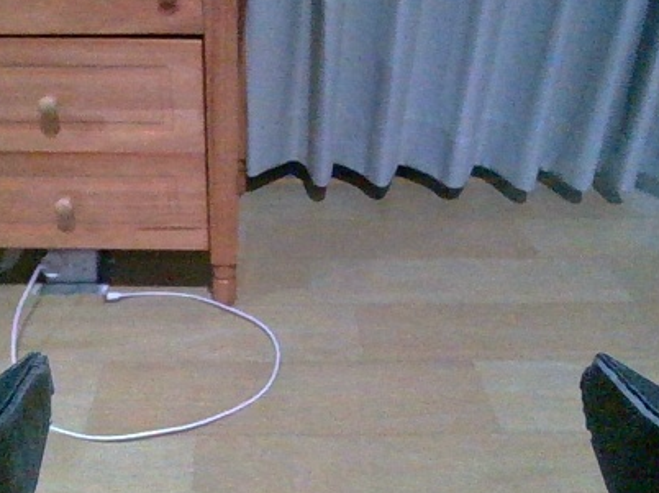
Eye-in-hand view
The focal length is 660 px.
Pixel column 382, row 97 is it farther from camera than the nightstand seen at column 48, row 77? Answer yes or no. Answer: Yes
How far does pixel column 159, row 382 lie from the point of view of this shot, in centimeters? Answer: 84.6cm
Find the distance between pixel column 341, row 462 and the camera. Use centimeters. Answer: 76.6cm
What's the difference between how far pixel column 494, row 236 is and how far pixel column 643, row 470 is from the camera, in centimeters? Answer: 111.2cm
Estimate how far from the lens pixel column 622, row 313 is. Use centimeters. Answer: 104.4cm
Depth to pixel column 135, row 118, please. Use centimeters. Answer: 81.4cm
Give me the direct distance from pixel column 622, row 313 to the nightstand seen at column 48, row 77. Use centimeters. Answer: 89.2cm
